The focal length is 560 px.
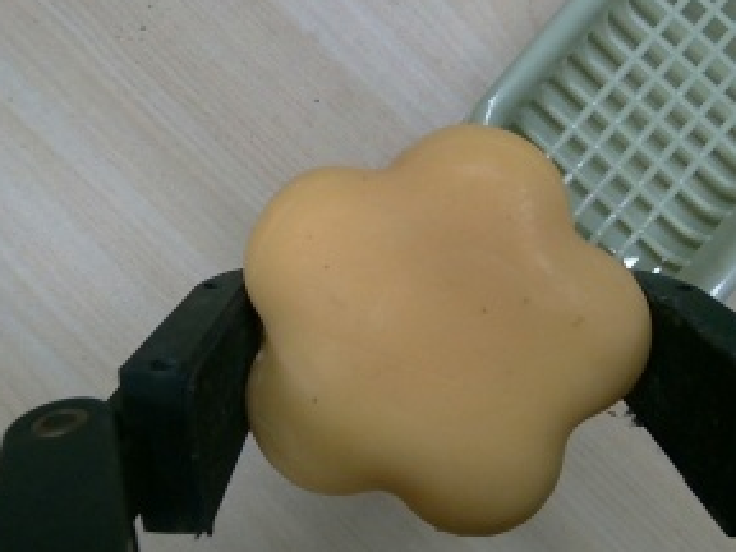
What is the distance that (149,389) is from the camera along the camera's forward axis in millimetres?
66

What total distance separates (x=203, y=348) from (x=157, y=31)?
140 mm

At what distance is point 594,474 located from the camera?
6.74 inches

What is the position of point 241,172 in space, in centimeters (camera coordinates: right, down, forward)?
(-3.9, -3.2, 17.2)

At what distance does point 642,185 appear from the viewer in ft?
0.523

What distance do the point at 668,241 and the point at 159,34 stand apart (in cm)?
16.6

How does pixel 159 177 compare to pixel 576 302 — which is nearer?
pixel 576 302

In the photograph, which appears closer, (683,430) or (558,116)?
(683,430)

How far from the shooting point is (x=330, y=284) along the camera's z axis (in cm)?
7.6

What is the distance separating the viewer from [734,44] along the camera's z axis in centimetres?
16.5

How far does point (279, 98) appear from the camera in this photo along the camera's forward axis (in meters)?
0.174

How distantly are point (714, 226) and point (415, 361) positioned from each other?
125 millimetres

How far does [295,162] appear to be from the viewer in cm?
17.3

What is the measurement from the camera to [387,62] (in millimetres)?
175

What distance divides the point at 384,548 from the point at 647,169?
0.138 meters

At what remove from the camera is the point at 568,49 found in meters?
0.149

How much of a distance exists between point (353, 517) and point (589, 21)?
0.158 m

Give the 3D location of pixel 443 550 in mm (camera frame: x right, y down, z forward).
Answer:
(23, 84, 168)

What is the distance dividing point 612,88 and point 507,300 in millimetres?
117

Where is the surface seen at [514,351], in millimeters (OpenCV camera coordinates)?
(20, 10, 74)

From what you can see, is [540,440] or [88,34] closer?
[540,440]
